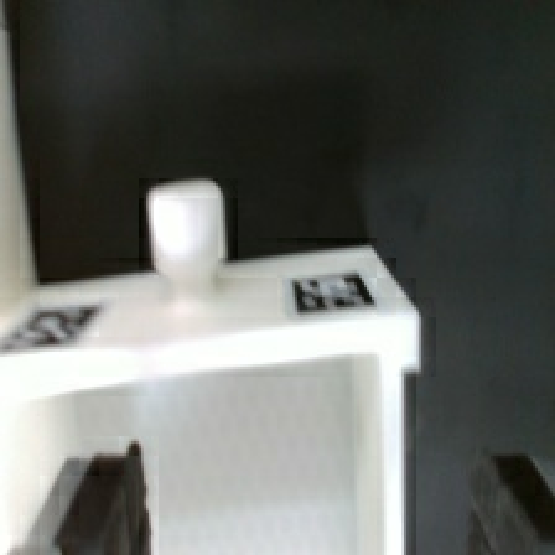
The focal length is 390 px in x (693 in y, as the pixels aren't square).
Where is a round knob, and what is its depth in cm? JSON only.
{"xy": [187, 229], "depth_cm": 10.1}
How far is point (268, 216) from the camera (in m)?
0.13
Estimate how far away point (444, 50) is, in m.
0.12
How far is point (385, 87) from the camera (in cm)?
12.6
